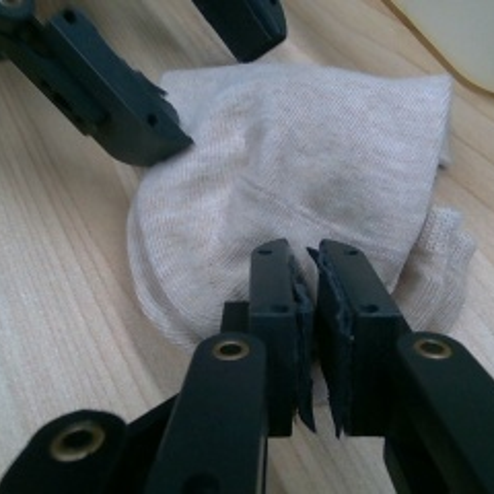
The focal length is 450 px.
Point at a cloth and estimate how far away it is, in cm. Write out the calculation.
Location: (305, 167)
Edges: (130, 211), (432, 192)
Size in pixels = sqrt((432 - 130)^2 + (211 - 192)^2) = 303 px
Physical size: about 6.7 cm
Distance from the camera = focal length * physical size / size in pixels = 450 * 6.7 / 303 = 10.0 cm
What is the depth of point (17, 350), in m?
0.112
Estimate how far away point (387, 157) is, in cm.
9.8
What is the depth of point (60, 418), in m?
0.056
